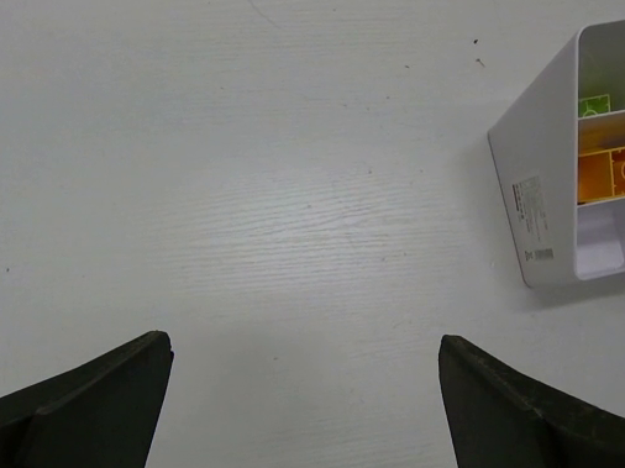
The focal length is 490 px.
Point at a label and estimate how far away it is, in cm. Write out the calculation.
Pixel: (530, 209)
Endpoints: (524, 179), (539, 260)
Apparent size = √((539 - 524)² + (260 - 179)²) = 82 px
Actual size ≈ 6.3 cm
Depth = focal length · actual size / apparent size = 490 · 6.3 / 82 = 37.6 cm
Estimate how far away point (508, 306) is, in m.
0.398
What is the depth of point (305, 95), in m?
0.405
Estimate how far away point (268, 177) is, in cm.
39.5
